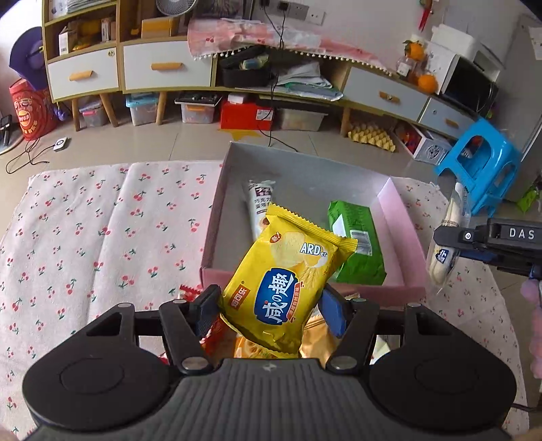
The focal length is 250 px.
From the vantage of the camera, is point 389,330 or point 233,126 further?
point 233,126

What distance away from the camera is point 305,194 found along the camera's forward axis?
0.344 meters

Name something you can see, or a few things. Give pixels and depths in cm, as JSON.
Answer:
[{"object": "cabinet", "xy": [207, 67], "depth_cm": 78.2}, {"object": "pink box", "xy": [210, 237], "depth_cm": 23.0}, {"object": "yellow chip bag", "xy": [285, 282], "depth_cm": 13.4}]

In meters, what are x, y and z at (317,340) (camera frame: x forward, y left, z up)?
(0.200, -0.042, -0.094)

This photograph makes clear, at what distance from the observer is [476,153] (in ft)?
3.592

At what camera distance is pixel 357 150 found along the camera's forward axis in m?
1.097

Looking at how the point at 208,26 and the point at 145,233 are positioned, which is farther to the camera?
the point at 208,26

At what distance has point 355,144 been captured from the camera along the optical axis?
113.1 cm

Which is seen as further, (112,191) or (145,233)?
(112,191)

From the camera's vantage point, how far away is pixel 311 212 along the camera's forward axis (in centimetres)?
32.7

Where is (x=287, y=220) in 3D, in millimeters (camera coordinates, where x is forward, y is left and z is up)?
(155, -11, 6)

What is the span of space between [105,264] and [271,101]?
36.48 inches

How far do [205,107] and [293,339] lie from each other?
1032 millimetres

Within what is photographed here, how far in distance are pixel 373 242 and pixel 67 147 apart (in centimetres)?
119.2

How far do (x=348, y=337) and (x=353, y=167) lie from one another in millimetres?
315

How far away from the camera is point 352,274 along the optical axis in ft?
0.802

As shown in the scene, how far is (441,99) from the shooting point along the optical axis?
92.3cm

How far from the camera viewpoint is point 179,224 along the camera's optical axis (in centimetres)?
27.6
